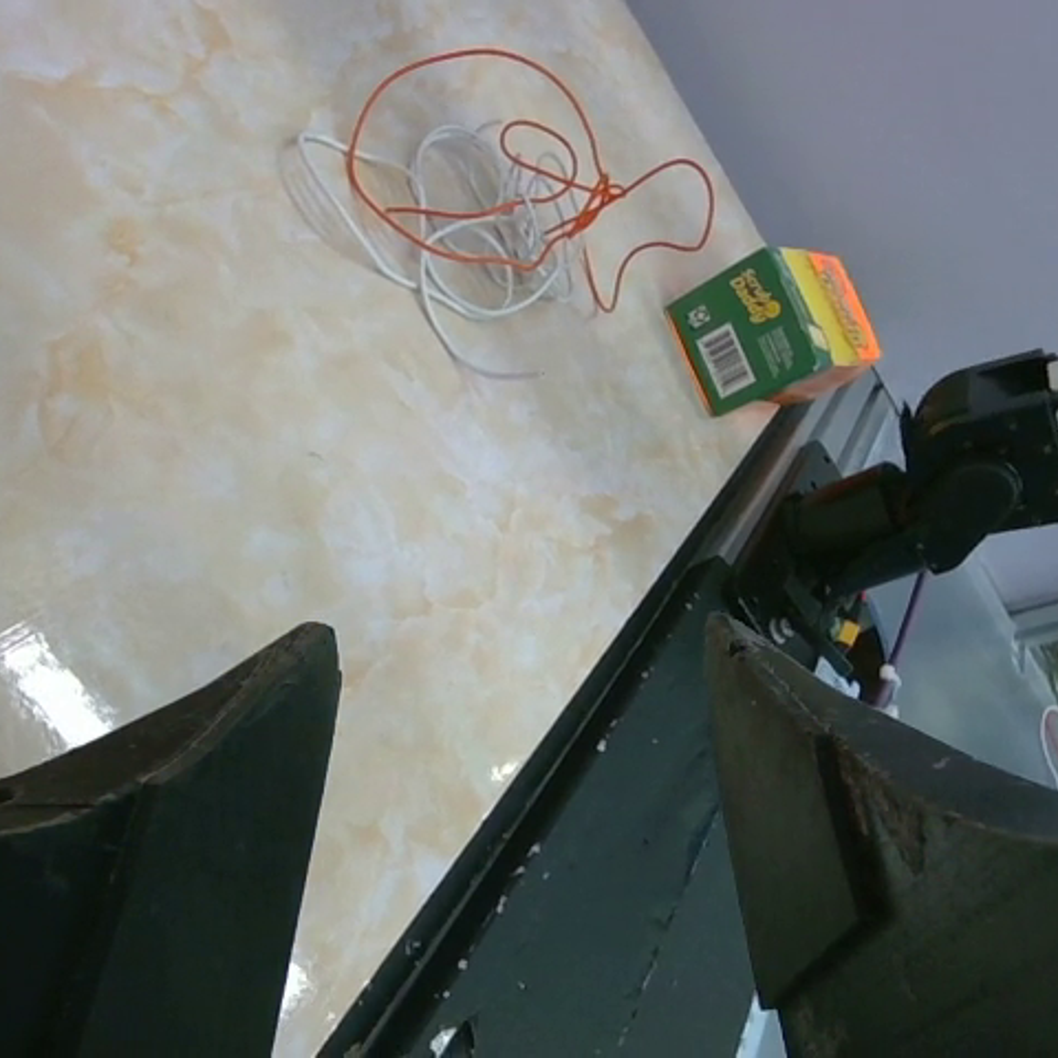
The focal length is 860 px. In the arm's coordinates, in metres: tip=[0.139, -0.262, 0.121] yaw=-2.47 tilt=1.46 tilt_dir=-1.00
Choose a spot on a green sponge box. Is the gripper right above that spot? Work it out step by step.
Green sponge box: pixel (776, 329)
Where the gripper would land: (220, 768)
Error right in the picture: about 0.233 m
Error up in the picture: about 0.267 m
Picture right, in the arm's axes = (cos(yaw), sin(yaw)) = (cos(-2.47), sin(-2.47)) = (-0.783, -0.622)
Picture up, in the arm's axes = (-sin(yaw), cos(yaw)) = (0.622, -0.783)
Move = error right * picture right + error up * picture up = 0.233 * (-0.783, -0.622) + 0.267 * (0.622, -0.783) = (-0.016, -0.354) m
Target = tip + move = (0.139, -0.262) + (-0.016, -0.354) = (0.123, -0.616) m
Length of the move = sqrt((-0.016)^2 + (-0.354)^2) = 0.354 m
Lined up (within 0.02 m)? 0.354 >= 0.02, so no
